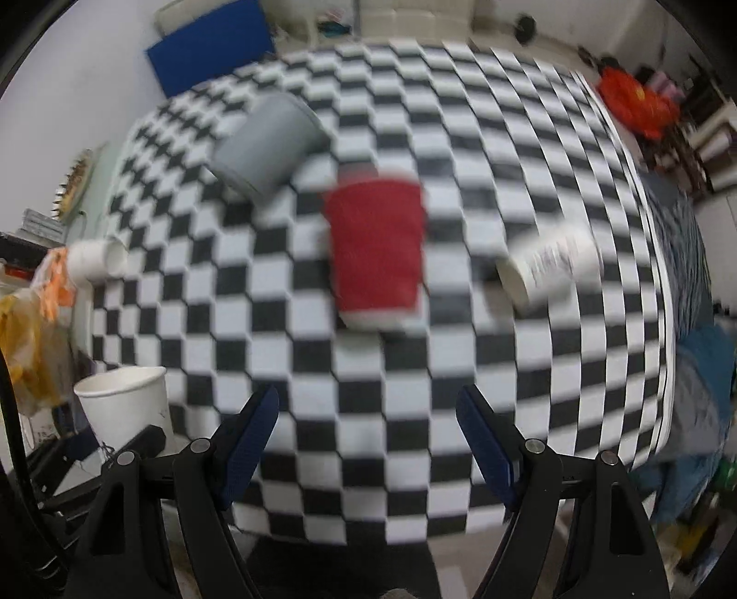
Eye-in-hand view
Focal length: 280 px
Point column 244, row 220 has a depth from the camera of 28.2 cm.
Of point column 339, row 244 and point column 303, row 455, the one in front from the camera's view is point column 339, row 244.
The z-distance from the camera to point column 471, row 138 is 27.7 cm.
In camera coordinates, point column 307, row 184 has a depth of 28.2 cm.
Between point column 531, row 165 and point column 490, row 528, the one that comes first in depth is point column 490, row 528.
Straight-line distance, point column 244, row 220 to point column 303, row 455: 25.5 cm.
